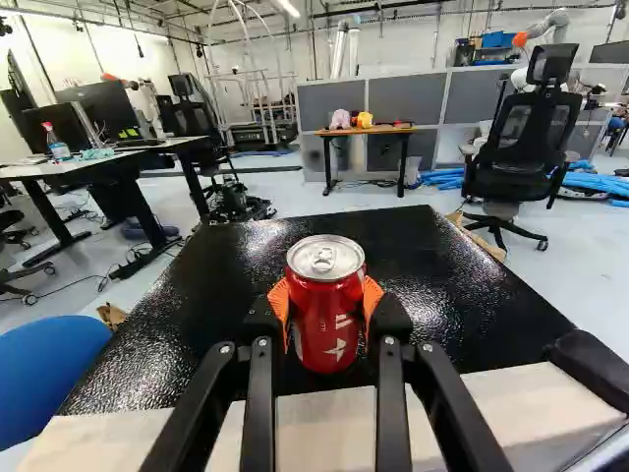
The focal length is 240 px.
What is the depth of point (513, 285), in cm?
27.1
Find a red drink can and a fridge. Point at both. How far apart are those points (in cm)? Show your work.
Red drink can: at (329, 310), depth ≈ 16.5 cm
Fridge: at (442, 260), depth ≈ 32.4 cm
Offset in the image plane ≈ 16.2 cm
Depth offset = 32.4 − 16.5 = 15.9 cm
Distance = √(offset in the image plane² + depth offset²) = √(16.2² + 15.9²) = 22.7 cm
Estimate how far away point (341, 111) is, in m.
2.563
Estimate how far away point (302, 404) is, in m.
0.180
